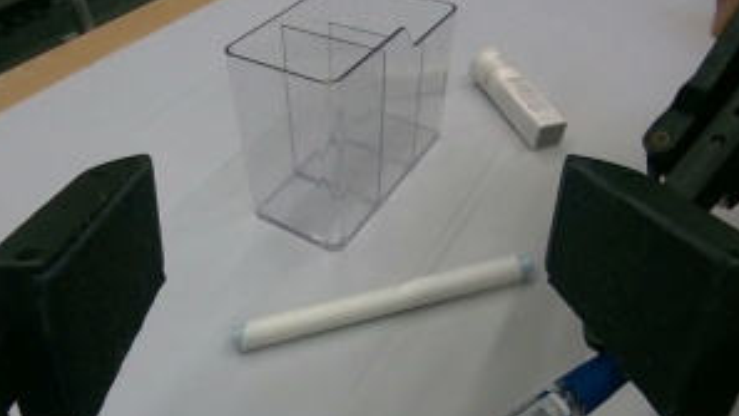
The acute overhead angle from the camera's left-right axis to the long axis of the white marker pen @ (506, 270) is 18 deg.
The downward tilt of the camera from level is 44 deg.
